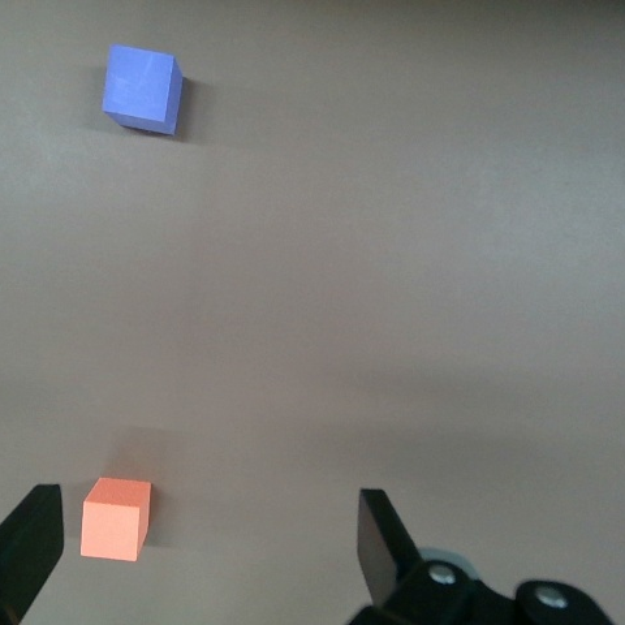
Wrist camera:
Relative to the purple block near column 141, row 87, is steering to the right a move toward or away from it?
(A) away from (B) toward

(A) away from

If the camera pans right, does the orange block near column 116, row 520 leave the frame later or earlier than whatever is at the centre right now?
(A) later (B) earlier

(B) earlier

